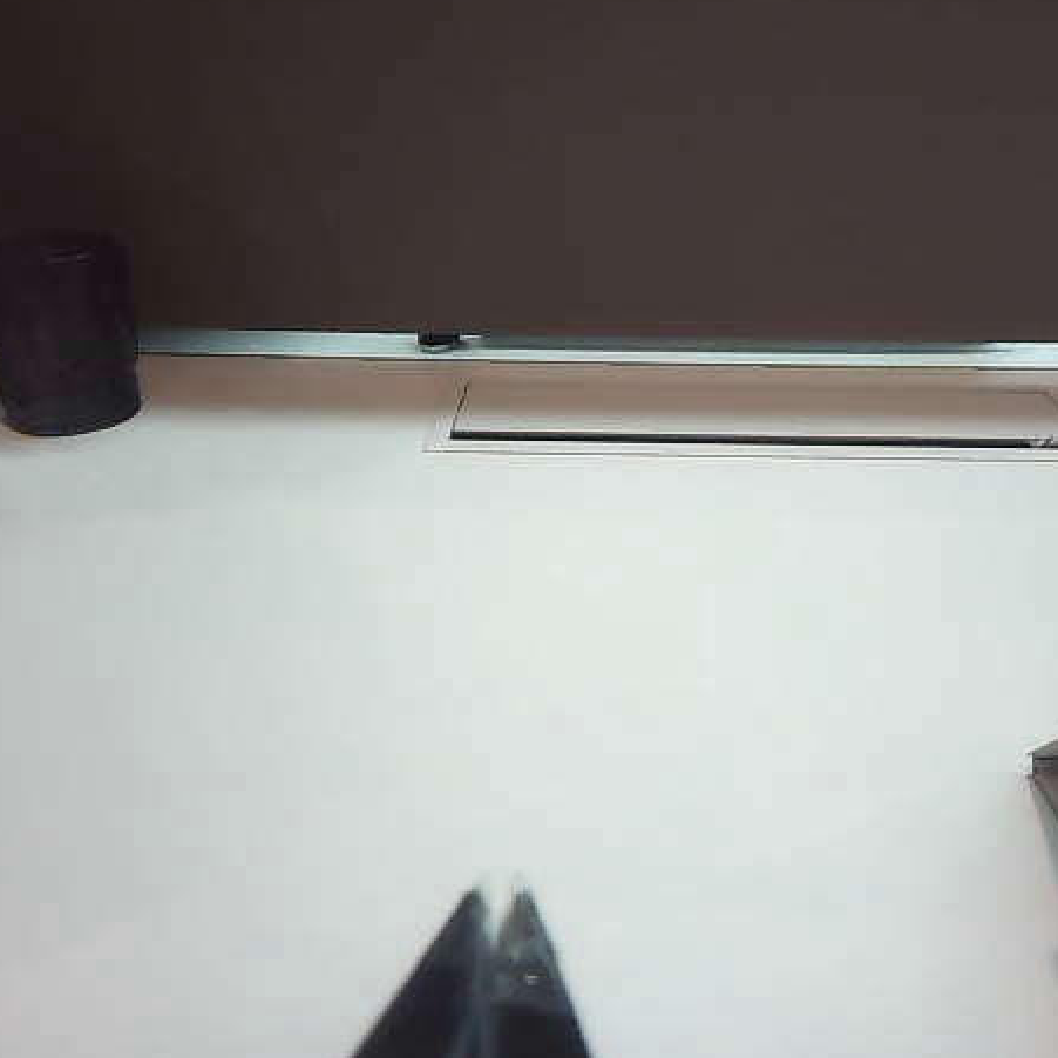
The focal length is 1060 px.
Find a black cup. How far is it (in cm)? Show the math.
Position in the image: (59, 336)
Endpoints: (44, 235), (66, 436)
Apparent size = sqrt((66 - 44)^2 + (436 - 235)^2) = 202 px
Real size: about 11.2 cm
Depth = focal length * real size / apparent size = 1060 * 11.2 / 202 = 58.8 cm
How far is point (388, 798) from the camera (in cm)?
33.9
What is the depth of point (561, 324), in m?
0.719
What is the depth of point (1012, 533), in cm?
50.8
